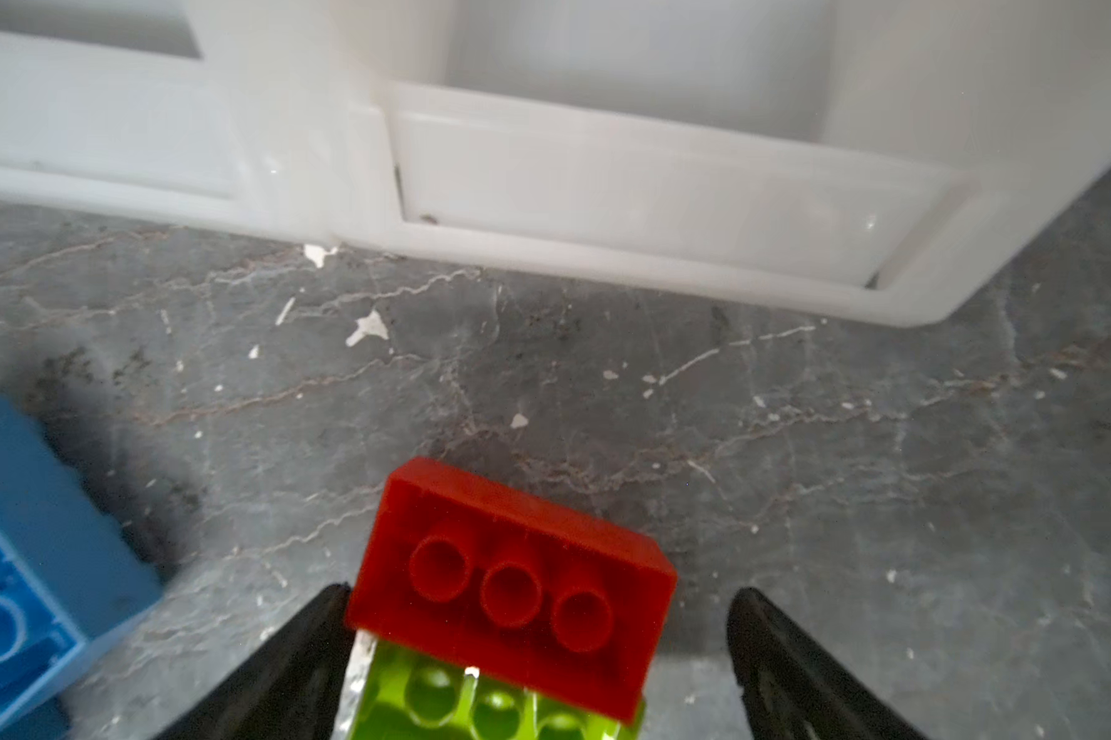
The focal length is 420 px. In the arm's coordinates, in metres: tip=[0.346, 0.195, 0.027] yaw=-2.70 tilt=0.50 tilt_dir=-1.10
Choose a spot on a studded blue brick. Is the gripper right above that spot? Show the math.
Studded blue brick: at (62, 588)
Where the gripper would land: (538, 605)
Error right in the picture ~ -0.102 m
Error up in the picture ~ 0.006 m
Picture right, in the arm's axes = (cos(yaw), sin(yaw)) = (cos(-2.70), sin(-2.70)) = (-0.904, -0.427)
Picture up, in the arm's axes = (-sin(yaw), cos(yaw)) = (0.427, -0.904)
Move = error right * picture right + error up * picture up = -0.102 * (-0.904, -0.427) + 0.006 * (0.427, -0.904) = (0.095, 0.038) m
New position = tip + move = (0.346, 0.195) + (0.095, 0.038) = (0.441, 0.233) m
Distance to move = sqrt(0.095**2 + 0.038**2) = 0.102 m
Lined up (within 0.02 m)? 0.102 >= 0.02, so no
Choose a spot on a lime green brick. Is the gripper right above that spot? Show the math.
Lime green brick: at (429, 700)
Where the gripper would land: (538, 605)
Error right in the picture ~ -0.025 m
Error up in the picture ~ -0.023 m
Picture right, in the arm's axes = (cos(yaw), sin(yaw)) = (cos(-2.70), sin(-2.70)) = (-0.904, -0.427)
Picture up, in the arm's axes = (-sin(yaw), cos(yaw)) = (0.427, -0.904)
Move = error right * picture right + error up * picture up = -0.025 * (-0.904, -0.427) + (-0.023) * (0.427, -0.904) = (0.013, 0.031) m
New position = tip + move = (0.346, 0.195) + (0.013, 0.031) = (0.359, 0.226) m
Distance to move = sqrt(0.013**2 + 0.031**2) = 0.034 m
Lined up (within 0.02 m)? 0.034 >= 0.02, so no
